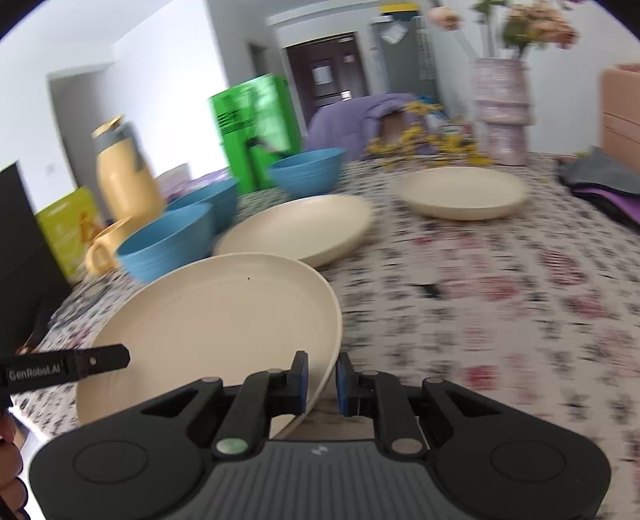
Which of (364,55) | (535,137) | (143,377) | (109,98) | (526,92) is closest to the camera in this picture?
(143,377)

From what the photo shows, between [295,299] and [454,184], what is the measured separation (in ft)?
1.283

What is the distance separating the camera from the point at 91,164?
291.9cm

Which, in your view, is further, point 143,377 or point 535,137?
point 535,137

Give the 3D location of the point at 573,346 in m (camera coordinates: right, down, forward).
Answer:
(0.178, 0.041, 0.151)

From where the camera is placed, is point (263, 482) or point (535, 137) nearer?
point (263, 482)

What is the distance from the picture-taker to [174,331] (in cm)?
20.6

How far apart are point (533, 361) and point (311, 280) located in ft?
0.522

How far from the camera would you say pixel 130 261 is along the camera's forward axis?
0.308 meters

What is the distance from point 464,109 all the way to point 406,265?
2.209 m

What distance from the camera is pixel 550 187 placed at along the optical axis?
1.231 ft

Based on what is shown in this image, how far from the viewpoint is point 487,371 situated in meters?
0.163

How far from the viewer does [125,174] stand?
54.7 centimetres

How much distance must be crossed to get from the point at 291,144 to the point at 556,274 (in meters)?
0.602

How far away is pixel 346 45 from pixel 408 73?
2084 mm

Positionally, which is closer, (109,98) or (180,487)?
(180,487)

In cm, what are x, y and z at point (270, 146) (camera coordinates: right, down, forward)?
(-11.7, -32.9, 62.5)

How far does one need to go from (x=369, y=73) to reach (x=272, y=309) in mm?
4945

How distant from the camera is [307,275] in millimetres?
192

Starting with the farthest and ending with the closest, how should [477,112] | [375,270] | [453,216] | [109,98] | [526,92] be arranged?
1. [109,98]
2. [477,112]
3. [526,92]
4. [453,216]
5. [375,270]

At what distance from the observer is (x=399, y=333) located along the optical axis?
0.693ft

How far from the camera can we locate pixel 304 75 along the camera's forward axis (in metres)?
3.944

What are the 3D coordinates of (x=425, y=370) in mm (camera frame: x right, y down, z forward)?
(67, 52, 179)
